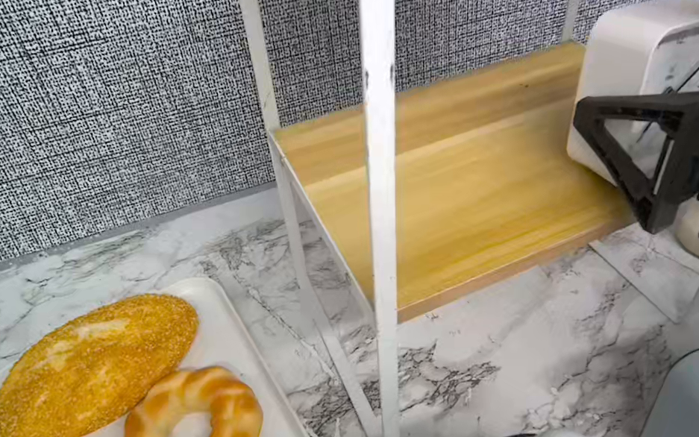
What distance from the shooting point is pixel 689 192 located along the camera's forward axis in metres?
0.24

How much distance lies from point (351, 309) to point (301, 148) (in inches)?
6.17

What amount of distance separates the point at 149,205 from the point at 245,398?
33.0 cm

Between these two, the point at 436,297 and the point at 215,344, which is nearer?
the point at 436,297

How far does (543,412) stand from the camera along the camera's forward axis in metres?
0.37

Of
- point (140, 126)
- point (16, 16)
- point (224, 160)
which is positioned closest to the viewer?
point (16, 16)

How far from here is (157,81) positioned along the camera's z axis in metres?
0.56

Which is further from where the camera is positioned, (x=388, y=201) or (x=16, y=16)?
(x=16, y=16)

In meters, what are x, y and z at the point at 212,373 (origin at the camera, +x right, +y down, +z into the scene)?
(-0.107, 0.115, 0.385)

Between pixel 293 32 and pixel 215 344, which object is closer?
pixel 215 344

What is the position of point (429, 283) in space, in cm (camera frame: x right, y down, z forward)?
(4.2, 3.3, 26.2)

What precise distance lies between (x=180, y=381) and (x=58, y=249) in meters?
0.26

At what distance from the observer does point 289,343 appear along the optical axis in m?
0.43

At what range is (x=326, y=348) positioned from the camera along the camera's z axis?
42.4 centimetres

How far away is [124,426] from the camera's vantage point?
0.36 meters

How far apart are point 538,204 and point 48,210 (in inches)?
21.16

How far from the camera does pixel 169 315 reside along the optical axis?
1.378ft

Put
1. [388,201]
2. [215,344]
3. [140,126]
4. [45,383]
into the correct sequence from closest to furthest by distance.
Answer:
[388,201] → [45,383] → [215,344] → [140,126]

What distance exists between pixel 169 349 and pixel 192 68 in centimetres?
30.0

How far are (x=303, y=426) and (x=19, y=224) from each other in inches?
16.58

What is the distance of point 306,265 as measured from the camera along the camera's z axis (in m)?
0.50

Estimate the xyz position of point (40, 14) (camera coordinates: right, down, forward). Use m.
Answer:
(-0.293, -0.179, 0.490)

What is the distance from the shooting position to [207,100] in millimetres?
583
